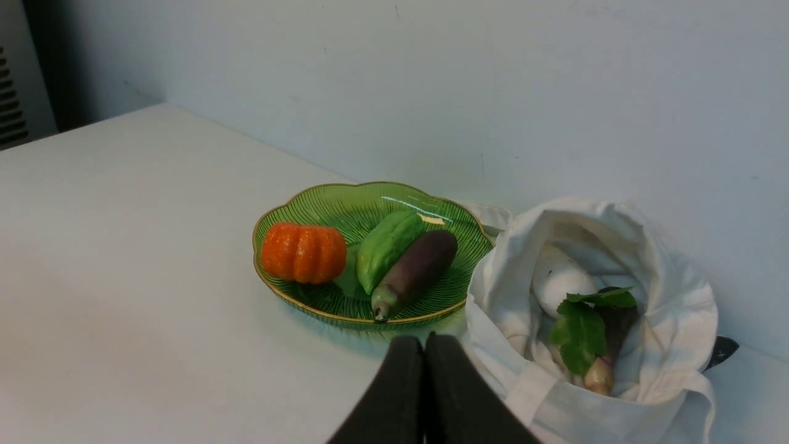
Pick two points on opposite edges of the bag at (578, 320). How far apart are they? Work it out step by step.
Real size ≈ 19.1 cm
Edges: (467, 319), (717, 322)
Size in the image = √((717 - 467)² + (322 - 319)²) = 250 px
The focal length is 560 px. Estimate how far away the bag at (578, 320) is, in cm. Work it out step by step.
Depth = focal length · real size / size in the image = 560 · 19.1 / 250 = 42.8 cm
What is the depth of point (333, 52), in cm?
62.7
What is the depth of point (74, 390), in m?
0.389
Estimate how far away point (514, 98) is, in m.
0.531
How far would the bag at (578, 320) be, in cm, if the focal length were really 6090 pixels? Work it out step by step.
Depth = focal length · real size / size in the image = 6090 · 19.1 / 250 = 465.3 cm
